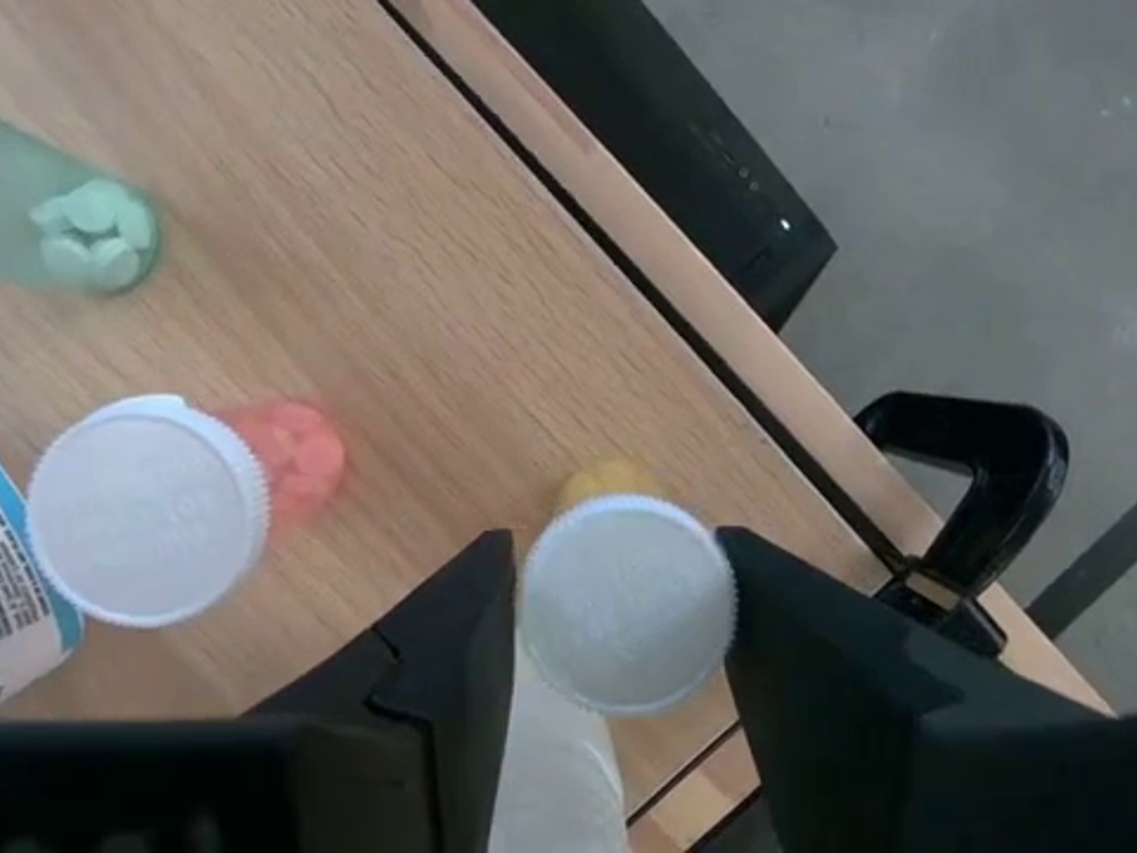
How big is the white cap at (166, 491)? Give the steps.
True span ≈ 2.7 cm
Edge pixels: (63, 594), (228, 430)
Span in the image = sqrt((228 - 63)^2 + (594 - 430)^2) = 233 px
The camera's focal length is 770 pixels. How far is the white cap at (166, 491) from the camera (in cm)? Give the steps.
Depth = focal length * true span / span in the image = 770 * 2.7 / 233 = 8.9 cm
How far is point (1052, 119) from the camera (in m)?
1.133
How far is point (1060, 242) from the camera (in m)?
1.151
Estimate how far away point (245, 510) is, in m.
0.089
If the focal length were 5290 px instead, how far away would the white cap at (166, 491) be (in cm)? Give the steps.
Depth = focal length * true span / span in the image = 5290 * 2.7 / 233 = 61.3 cm
